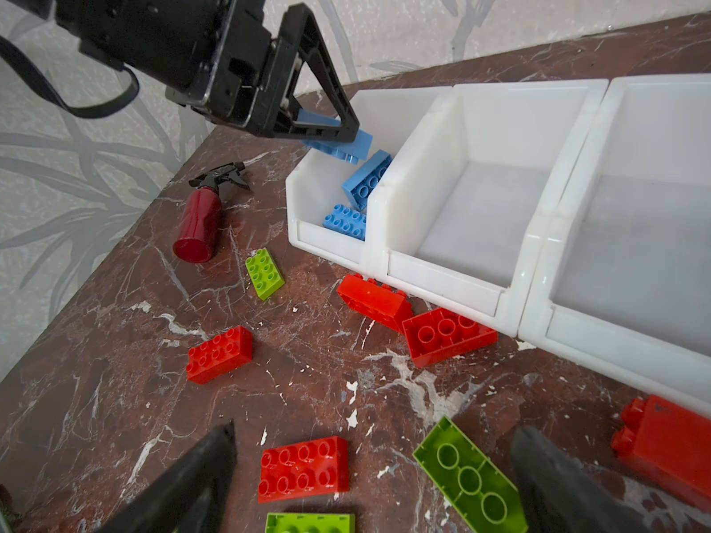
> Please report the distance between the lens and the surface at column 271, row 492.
about 214 mm
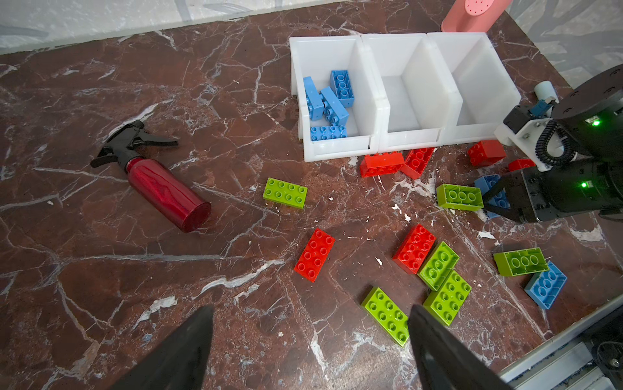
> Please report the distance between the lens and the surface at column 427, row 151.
about 376 mm
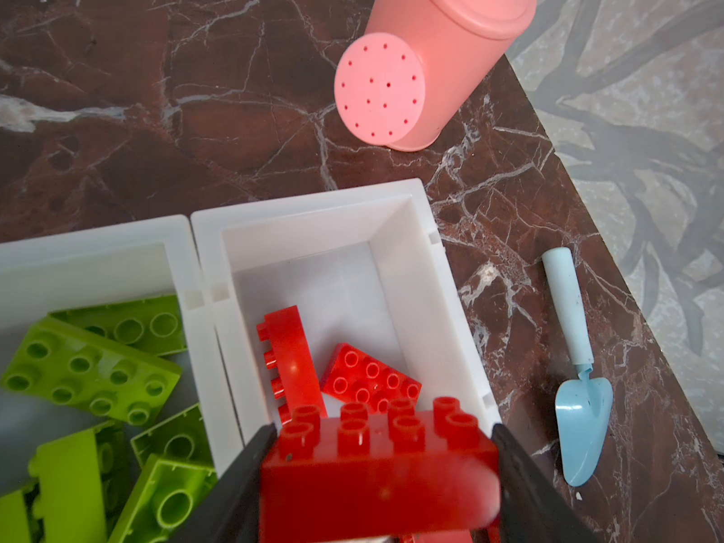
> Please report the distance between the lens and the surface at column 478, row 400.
about 160 mm
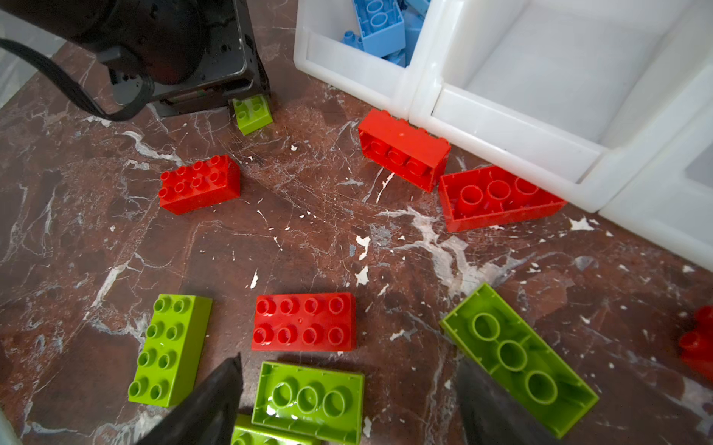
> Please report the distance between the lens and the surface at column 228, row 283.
about 194 mm
